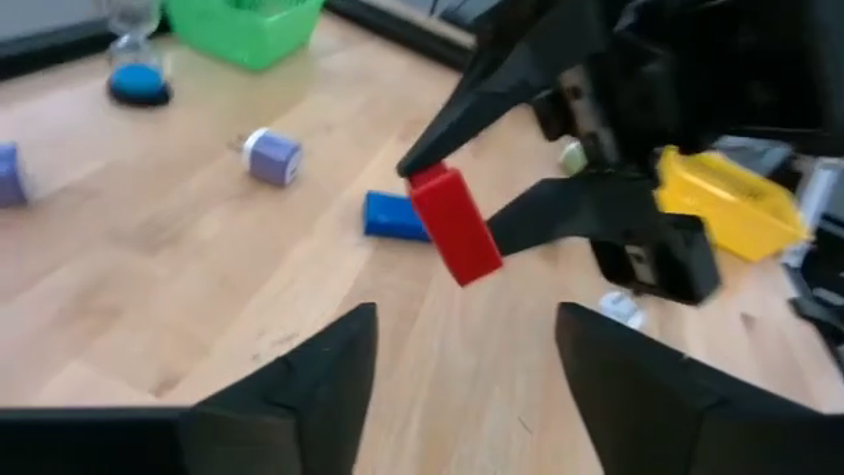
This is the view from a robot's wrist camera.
<question>Of the statements the blue block near (x=391, y=219) is nearer or the red block near (x=441, y=197) is nearer, regarding closeness to the lens, which one is an error?</question>
<answer>the blue block is nearer</answer>
<question>Assuming identical actual sizes, which would cover fewer pixels: the red block near (x=441, y=197) or the blue block near (x=391, y=219)?</question>
<answer>the blue block</answer>
